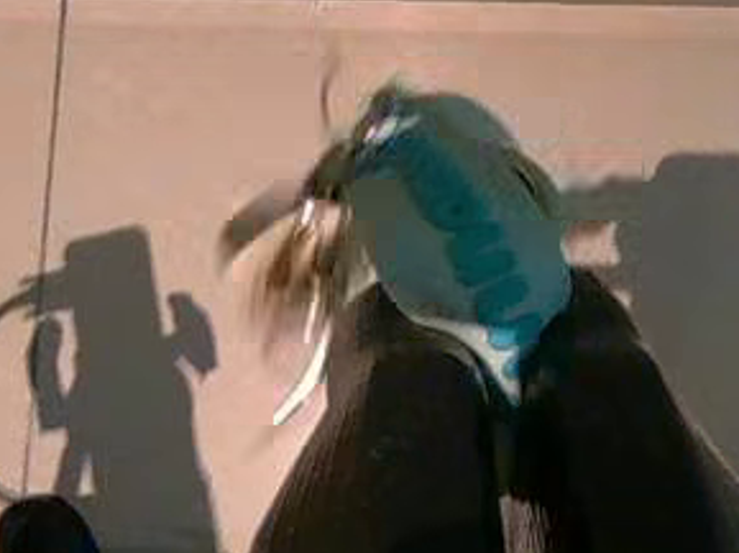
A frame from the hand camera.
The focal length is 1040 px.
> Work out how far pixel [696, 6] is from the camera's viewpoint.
about 24.3 in
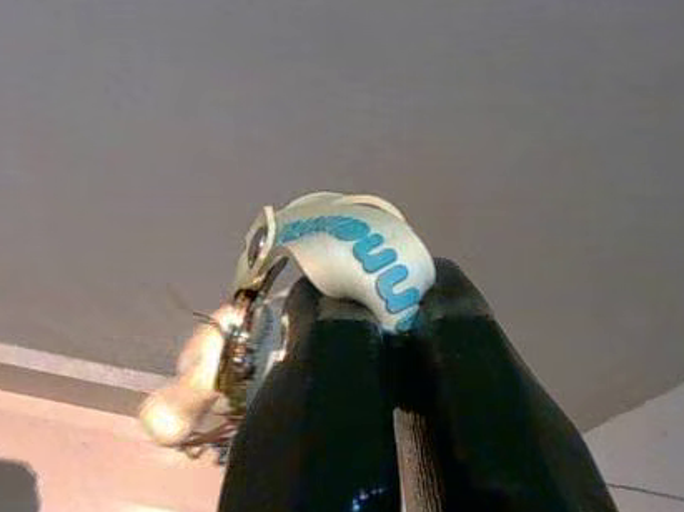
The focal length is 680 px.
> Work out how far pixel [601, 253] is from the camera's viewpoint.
about 14.2 in
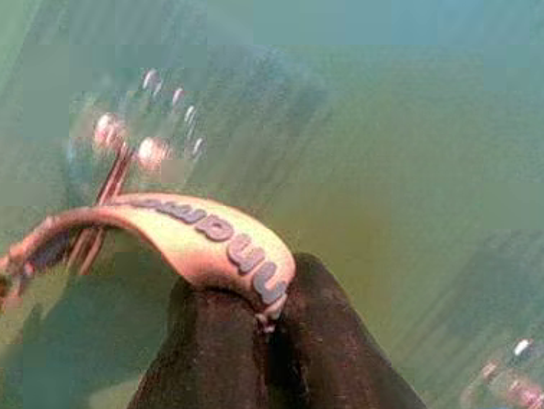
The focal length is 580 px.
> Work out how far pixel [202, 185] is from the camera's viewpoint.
about 4.2 in
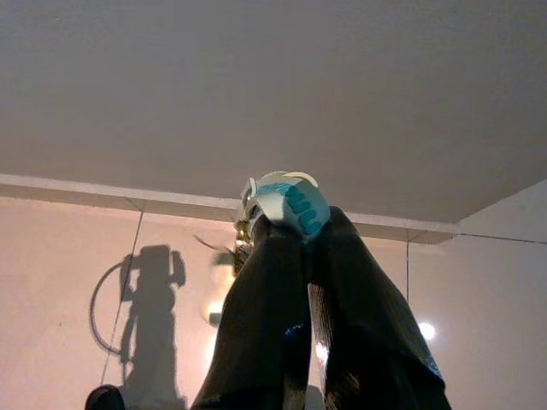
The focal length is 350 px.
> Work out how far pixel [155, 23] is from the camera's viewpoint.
about 10.2 in
